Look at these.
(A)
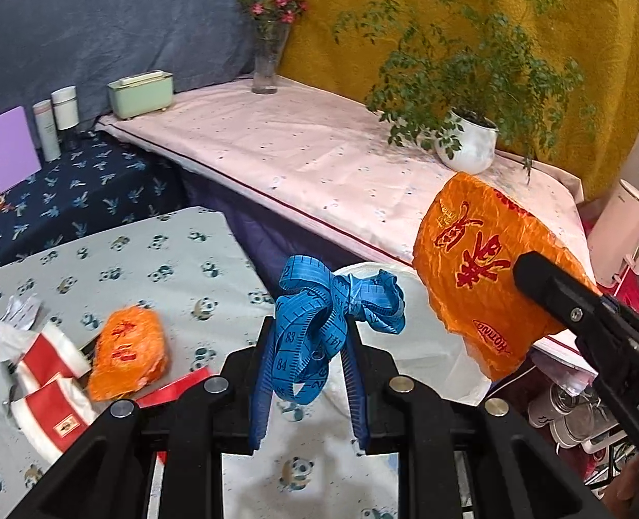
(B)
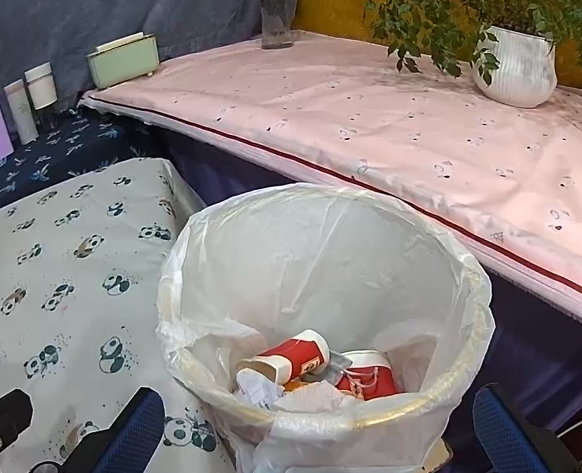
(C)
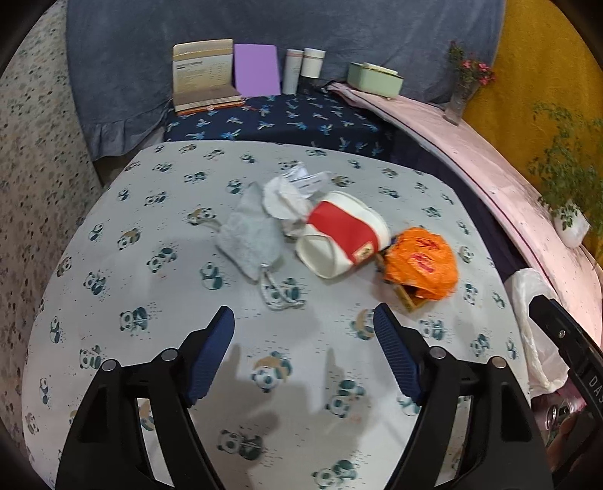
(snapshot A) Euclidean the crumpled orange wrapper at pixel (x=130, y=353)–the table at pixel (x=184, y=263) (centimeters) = 17.6
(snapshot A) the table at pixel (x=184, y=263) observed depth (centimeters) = 42.9
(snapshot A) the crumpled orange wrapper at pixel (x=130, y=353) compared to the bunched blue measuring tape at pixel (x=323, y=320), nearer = bunched blue measuring tape
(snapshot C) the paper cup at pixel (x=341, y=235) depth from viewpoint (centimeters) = 22.4
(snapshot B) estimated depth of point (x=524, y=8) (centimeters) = 50.3
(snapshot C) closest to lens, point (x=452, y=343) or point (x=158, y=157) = point (x=452, y=343)
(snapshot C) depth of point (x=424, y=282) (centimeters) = 21.3
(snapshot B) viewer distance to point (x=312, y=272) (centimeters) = 42.2
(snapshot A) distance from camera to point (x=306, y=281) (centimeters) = 11.7
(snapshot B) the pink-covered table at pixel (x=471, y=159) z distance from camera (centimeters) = 38.5
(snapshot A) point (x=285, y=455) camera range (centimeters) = 26.2
